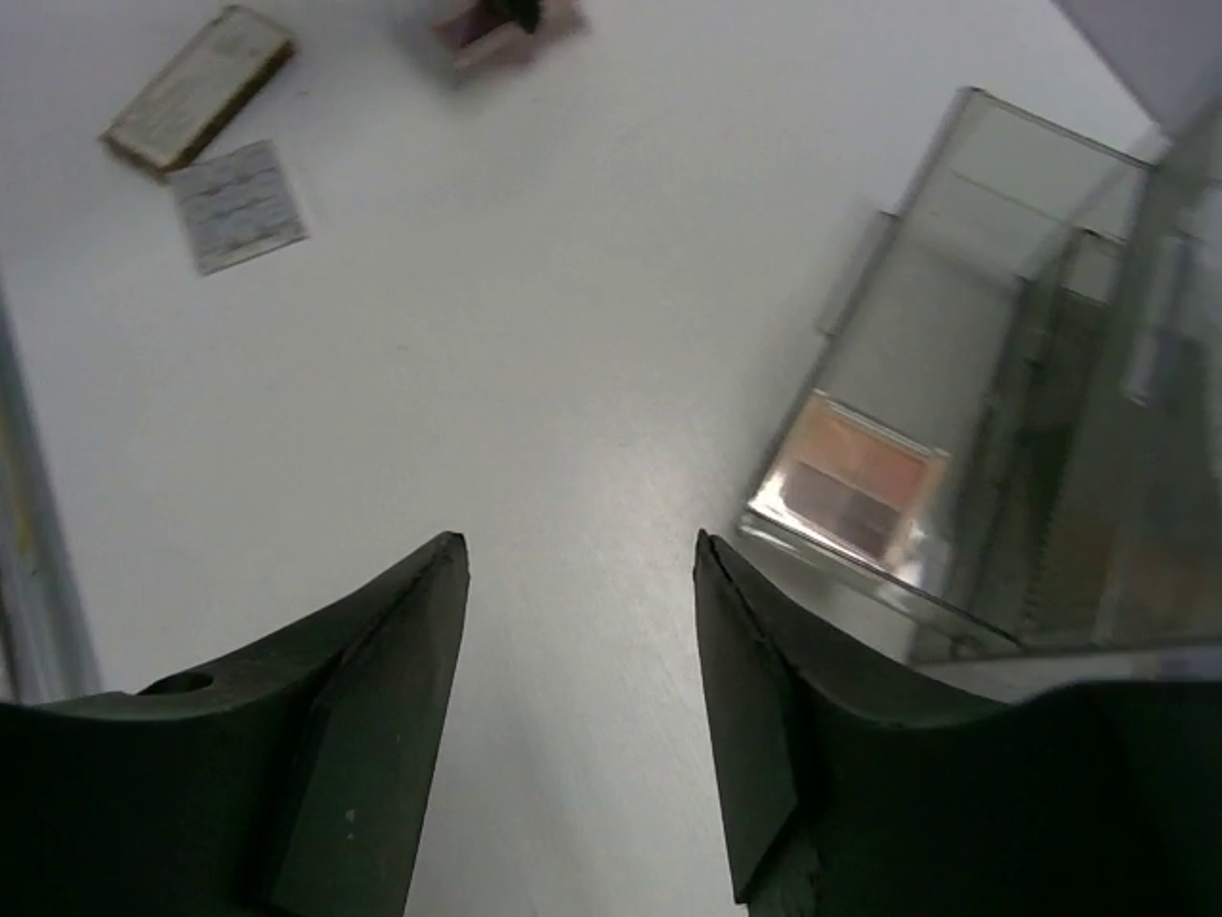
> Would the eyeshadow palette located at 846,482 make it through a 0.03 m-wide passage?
no
